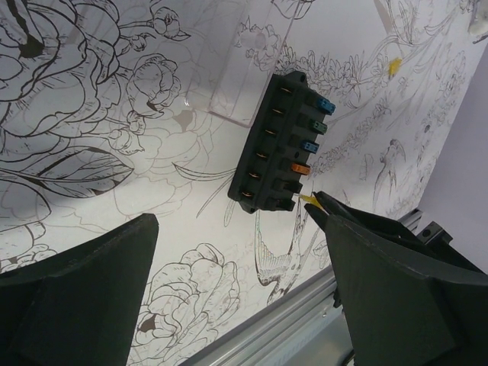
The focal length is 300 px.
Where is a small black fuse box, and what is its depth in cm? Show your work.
Pixel: (288, 122)
Opposite edges: (257, 209), (307, 83)
Size in pixels = sqrt((307 - 257)^2 + (209 - 83)^2) = 136 px
True size ≈ 9.4 cm
Distance from the camera = focal length * true size / size in pixels = 300 * 9.4 / 136 = 20.7 cm
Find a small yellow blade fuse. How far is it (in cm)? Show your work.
Pixel: (395, 64)
Opposite edges: (389, 78), (397, 58)
Size in pixels = sqrt((397 - 389)^2 + (78 - 58)^2) = 22 px
True size ≈ 2.3 cm
Distance from the camera = focal length * true size / size in pixels = 300 * 2.3 / 22 = 31.4 cm
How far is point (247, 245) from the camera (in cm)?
27.0
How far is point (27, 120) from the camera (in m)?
0.122
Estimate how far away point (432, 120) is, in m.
0.511
